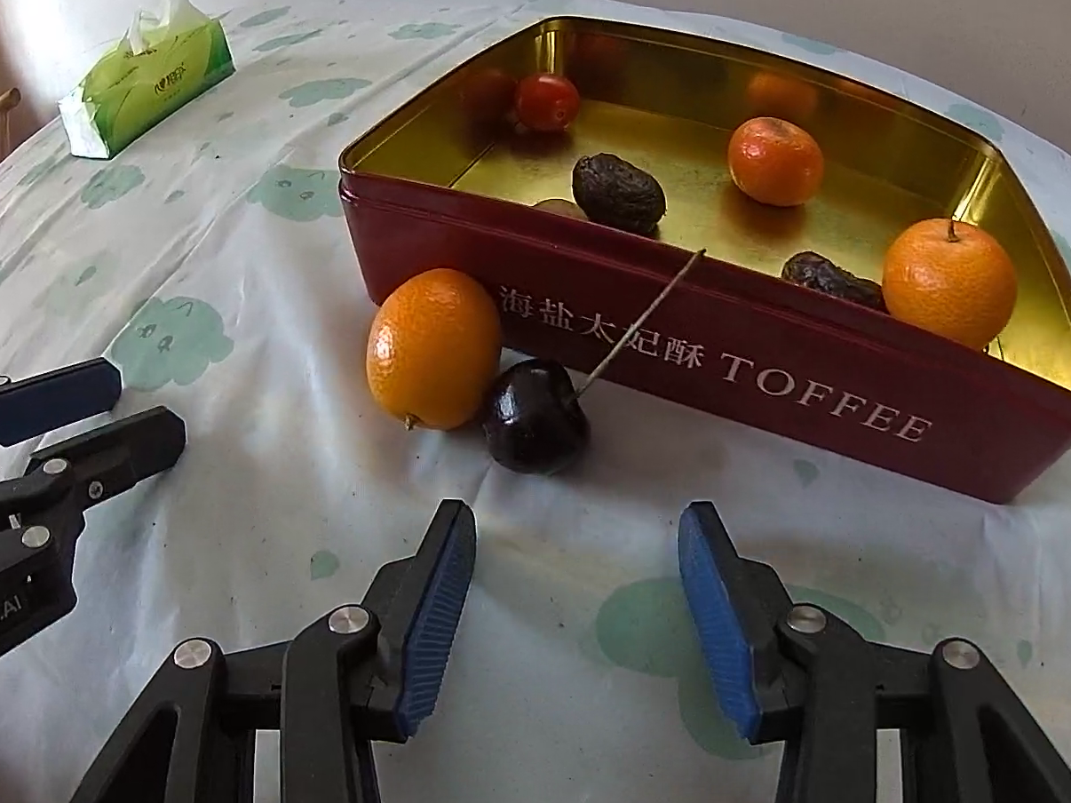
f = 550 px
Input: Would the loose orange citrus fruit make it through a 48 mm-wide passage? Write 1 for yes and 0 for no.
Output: 1
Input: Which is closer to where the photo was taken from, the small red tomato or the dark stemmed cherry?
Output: The dark stemmed cherry
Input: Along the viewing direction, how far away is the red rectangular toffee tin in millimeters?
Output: 131 mm
